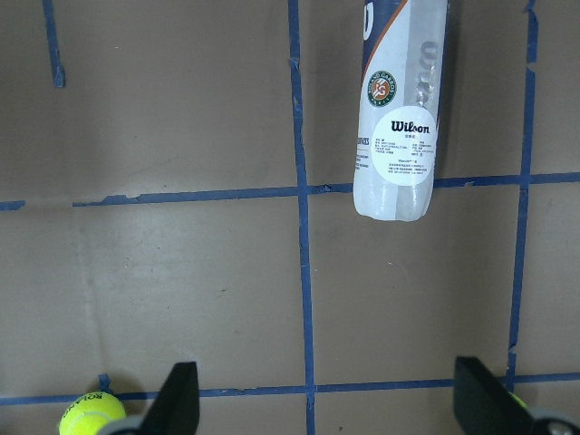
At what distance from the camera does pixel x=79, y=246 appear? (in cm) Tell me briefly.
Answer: The depth is 46.7 cm.
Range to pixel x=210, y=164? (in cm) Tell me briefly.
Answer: The depth is 44.7 cm.
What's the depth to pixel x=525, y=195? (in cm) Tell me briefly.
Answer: About 45.2 cm.
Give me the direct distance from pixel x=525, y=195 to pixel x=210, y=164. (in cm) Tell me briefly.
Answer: Just about 33.8 cm.
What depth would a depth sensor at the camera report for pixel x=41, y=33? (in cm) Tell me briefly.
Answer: About 42.0 cm.
